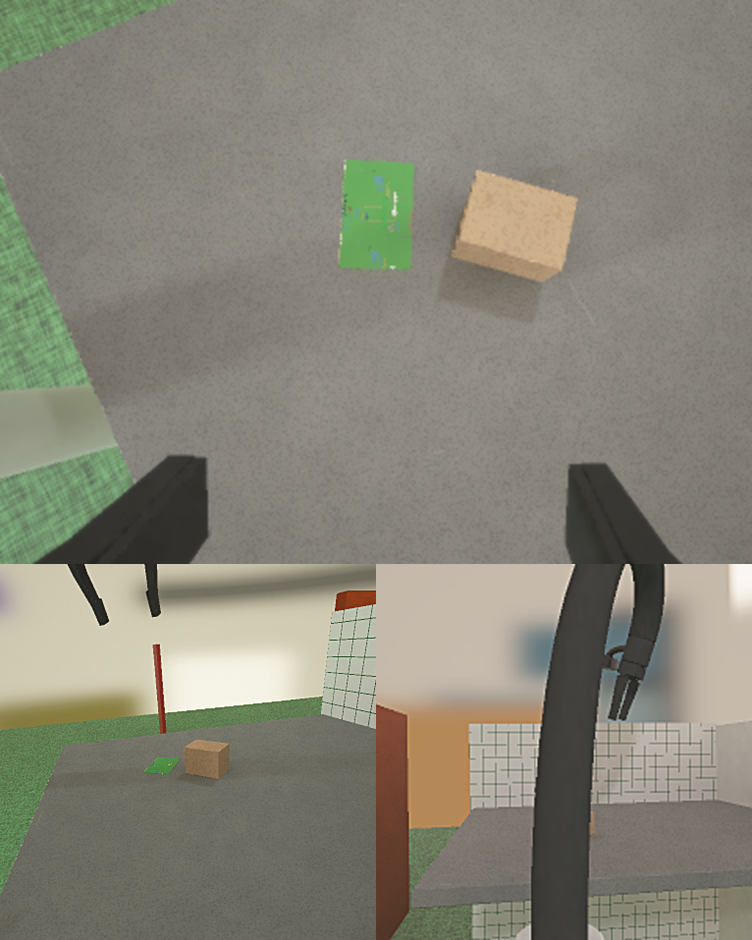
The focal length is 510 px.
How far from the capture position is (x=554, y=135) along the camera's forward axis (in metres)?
0.39

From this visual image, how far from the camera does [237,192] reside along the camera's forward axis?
40.4 cm

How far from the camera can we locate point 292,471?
1.216ft

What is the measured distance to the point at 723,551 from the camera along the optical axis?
1.114 ft

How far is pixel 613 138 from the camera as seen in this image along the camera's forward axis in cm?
39.0

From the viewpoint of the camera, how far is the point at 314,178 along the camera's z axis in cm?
40.2

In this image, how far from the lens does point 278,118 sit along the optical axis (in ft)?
1.35

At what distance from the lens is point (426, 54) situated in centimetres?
41.2

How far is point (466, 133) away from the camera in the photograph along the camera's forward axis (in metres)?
0.40
